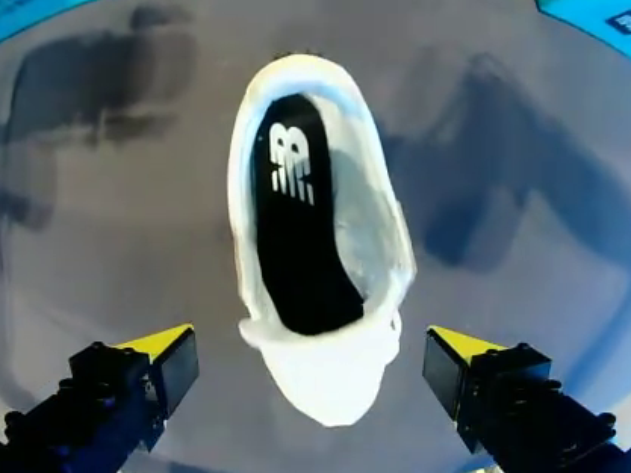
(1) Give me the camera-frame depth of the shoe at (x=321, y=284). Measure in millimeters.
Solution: 234mm.
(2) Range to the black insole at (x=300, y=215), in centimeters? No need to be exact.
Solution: 22cm.
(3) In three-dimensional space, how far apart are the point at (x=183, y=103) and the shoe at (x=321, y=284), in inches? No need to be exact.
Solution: 7in.
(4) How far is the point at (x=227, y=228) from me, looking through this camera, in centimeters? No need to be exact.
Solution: 26cm.
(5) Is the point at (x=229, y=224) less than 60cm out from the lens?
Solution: Yep.
